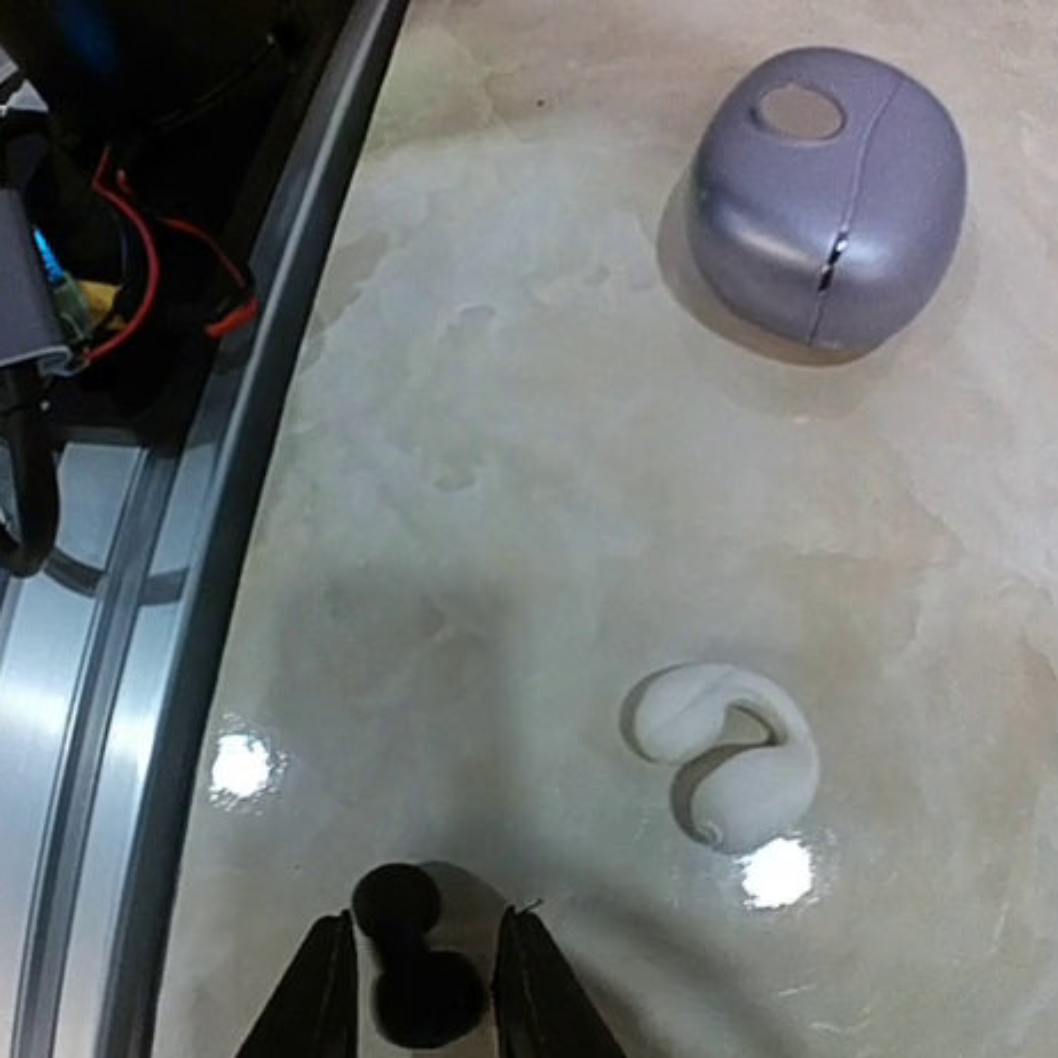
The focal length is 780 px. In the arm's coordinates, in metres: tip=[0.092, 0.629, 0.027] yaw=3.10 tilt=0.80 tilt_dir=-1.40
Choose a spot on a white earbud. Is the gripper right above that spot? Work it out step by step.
White earbud: at (756, 795)
Spot straight below the gripper: (441, 936)
Offset right in the picture: about 0.044 m
Offset up in the picture: about 0.018 m
Picture right, in the arm's axes = (cos(yaw), sin(yaw)) = (cos(3.10), sin(3.10)) = (-0.999, 0.042)
Picture up, in the arm's axes = (-sin(yaw), cos(yaw)) = (-0.042, -0.999)
Move = offset right * picture right + offset up * picture up = 0.044 * (-0.999, 0.042) + 0.018 * (-0.042, -0.999) = (-0.045, -0.016) m
New position = tip + move = (0.092, 0.629) + (-0.045, -0.016) = (0.047, 0.613) m
Distance to move = sqrt((-0.045)^2 + (-0.016)^2) = 0.048 m
Lined up (within 0.02 m)? 0.048 >= 0.02, so no
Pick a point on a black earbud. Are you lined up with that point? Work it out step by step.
Black earbud: at (429, 997)
Spot straight below the gripper: (441, 936)
Offset right in the picture: about -0.002 m
Offset up in the picture: about -0.009 m
Picture right, in the arm's axes = (cos(yaw), sin(yaw)) = (cos(3.10), sin(3.10)) = (-0.999, 0.042)
Picture up, in the arm's axes = (-sin(yaw), cos(yaw)) = (-0.042, -0.999)
Move = offset right * picture right + offset up * picture up = -0.002 * (-0.999, 0.042) + (-0.009) * (-0.042, -0.999) = (0.002, 0.009) m
New position = tip + move = (0.092, 0.629) + (0.002, 0.009) = (0.094, 0.638) m
Distance to move = sqrt(0.002^2 + 0.009^2) = 0.009 m
Lined up (within 0.02 m)? 0.009 < 0.02, so yes
